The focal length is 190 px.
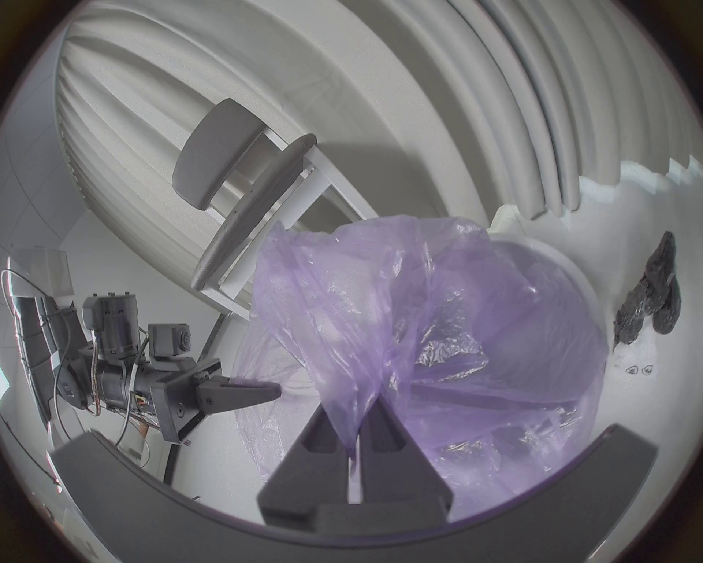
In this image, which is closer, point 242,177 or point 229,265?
point 229,265

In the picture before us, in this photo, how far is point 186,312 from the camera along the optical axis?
1929 millimetres

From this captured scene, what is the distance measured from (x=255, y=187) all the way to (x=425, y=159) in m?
0.36

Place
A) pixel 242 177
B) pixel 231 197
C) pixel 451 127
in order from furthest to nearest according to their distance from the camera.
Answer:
pixel 231 197
pixel 242 177
pixel 451 127

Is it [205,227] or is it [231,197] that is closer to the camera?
[231,197]

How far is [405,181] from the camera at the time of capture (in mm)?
435

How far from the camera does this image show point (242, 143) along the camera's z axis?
0.47m

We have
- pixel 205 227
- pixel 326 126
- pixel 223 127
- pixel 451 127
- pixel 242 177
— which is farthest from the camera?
pixel 205 227

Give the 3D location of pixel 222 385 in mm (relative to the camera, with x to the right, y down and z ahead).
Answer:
(-111, 88, 131)

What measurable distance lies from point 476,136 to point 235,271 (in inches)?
22.09

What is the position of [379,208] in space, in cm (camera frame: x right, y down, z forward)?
(7.0, -18.4, 45.5)

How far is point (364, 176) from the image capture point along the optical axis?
1.333ft

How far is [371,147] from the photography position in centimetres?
37.4

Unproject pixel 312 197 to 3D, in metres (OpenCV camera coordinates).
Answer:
(-0.068, -0.149, 0.311)

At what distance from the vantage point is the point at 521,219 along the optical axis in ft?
1.21

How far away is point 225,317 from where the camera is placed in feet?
7.90

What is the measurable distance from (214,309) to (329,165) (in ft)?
9.41

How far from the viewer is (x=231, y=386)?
0.13m

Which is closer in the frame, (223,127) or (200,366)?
(200,366)

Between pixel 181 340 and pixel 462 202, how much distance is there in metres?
0.56

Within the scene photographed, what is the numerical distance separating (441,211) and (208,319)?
9.592 ft

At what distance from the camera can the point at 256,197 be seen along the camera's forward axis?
0.883ft

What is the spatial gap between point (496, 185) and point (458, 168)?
0.15m
